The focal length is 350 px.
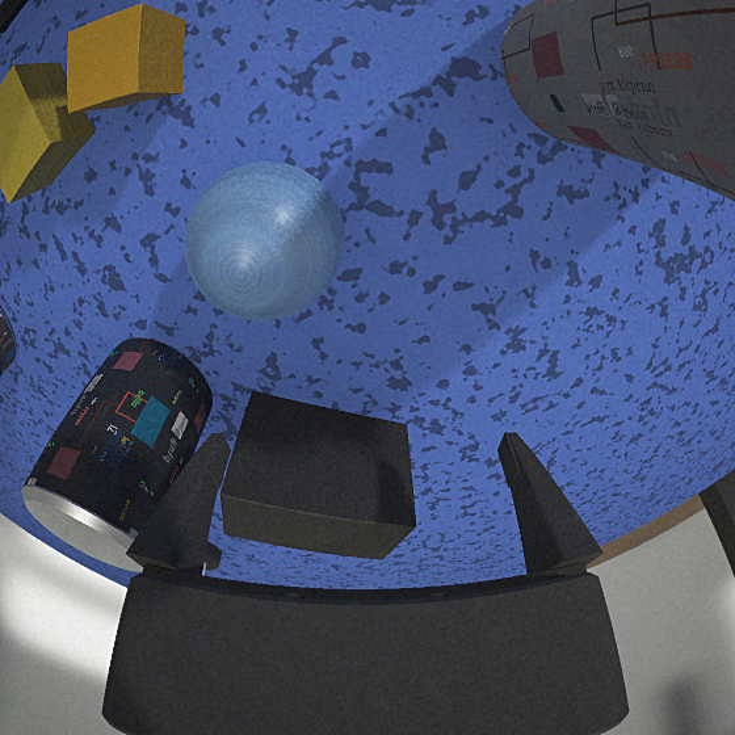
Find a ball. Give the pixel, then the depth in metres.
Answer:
(264,240), 0.090 metres

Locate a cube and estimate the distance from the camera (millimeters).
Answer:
(127, 66), 66 millimeters

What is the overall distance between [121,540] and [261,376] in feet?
0.377

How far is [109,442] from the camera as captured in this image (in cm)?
12.0

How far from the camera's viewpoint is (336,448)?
0.612 ft

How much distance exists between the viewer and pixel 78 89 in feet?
0.216

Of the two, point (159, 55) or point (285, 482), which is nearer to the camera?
point (159, 55)

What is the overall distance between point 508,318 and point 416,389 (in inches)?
2.55

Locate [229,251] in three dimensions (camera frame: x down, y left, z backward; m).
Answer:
(-0.032, 0.039, -0.090)

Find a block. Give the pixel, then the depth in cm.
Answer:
[53, 137], 7.9 cm

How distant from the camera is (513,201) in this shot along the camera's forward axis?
5.16 inches

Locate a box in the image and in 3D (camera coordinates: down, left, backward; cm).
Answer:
(319, 479), at (5.5, 2.4, -16.8)

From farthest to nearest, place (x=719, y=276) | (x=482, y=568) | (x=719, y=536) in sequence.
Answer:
(x=719, y=536)
(x=482, y=568)
(x=719, y=276)

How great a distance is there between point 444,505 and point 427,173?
259 mm

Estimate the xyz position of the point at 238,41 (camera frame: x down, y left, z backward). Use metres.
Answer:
(-0.124, 0.049, -0.088)

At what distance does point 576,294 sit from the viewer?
6.23 inches

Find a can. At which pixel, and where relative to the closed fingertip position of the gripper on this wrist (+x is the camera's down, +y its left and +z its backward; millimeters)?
(120, 449), offset (6, 103, 8)

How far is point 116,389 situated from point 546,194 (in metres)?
0.214

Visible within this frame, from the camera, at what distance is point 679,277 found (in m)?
0.146

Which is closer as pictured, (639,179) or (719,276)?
(639,179)

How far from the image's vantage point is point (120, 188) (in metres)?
0.121

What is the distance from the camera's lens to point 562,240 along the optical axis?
0.141 m
